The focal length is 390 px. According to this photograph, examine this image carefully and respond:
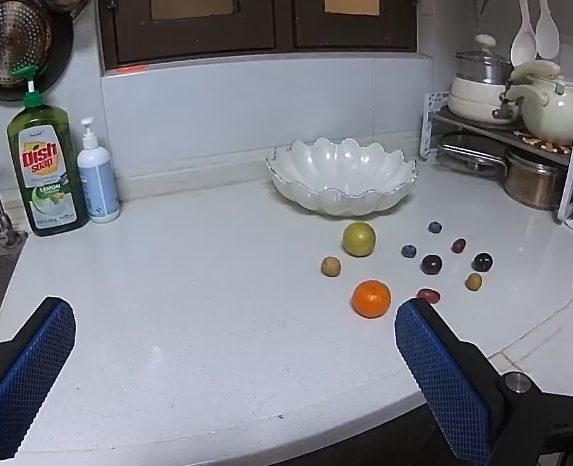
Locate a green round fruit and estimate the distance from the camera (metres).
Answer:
(358, 238), 0.548 metres

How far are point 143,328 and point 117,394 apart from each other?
4.00 inches

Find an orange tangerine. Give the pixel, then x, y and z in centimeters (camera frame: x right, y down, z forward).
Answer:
[370, 298], at (9.9, 7.7, 44.4)

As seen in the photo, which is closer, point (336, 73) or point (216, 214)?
point (216, 214)

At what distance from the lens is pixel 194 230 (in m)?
0.629

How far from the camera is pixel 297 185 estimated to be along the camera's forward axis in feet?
2.051

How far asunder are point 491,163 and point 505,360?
542 mm

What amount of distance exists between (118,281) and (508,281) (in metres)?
0.555

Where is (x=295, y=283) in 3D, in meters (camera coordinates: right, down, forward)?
(0.013, 0.067, 0.513)

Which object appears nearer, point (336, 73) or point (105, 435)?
point (105, 435)

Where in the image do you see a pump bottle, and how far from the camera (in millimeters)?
[97,175], 602 millimeters

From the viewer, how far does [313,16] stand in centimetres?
77.5

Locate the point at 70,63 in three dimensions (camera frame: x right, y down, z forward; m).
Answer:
(-0.389, -0.304, 0.576)

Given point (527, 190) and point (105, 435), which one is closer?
point (105, 435)

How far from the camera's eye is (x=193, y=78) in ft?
2.243

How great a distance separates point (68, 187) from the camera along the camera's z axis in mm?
585

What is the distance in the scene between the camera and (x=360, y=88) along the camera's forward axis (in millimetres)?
828

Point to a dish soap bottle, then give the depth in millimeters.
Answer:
(46, 165), 543 millimeters

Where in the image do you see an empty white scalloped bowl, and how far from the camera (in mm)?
(341, 177), 804 mm

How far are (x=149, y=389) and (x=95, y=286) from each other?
206 mm

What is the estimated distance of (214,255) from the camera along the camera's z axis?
56.8cm

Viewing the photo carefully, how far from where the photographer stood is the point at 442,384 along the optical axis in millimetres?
89
